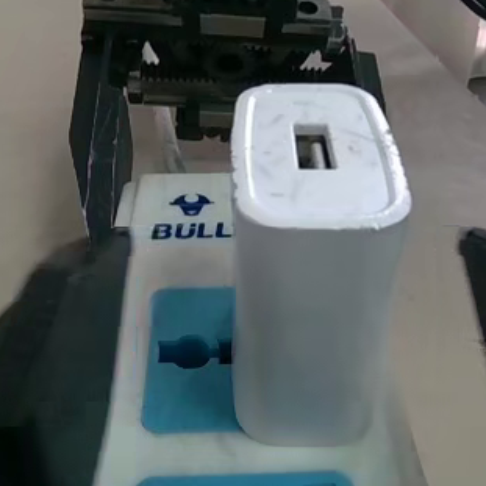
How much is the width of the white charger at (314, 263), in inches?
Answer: Close to 0.9 in.
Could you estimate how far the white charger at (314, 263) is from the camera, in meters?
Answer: I'd say 0.081 m.
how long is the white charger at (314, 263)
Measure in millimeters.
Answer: Roughly 62 mm.
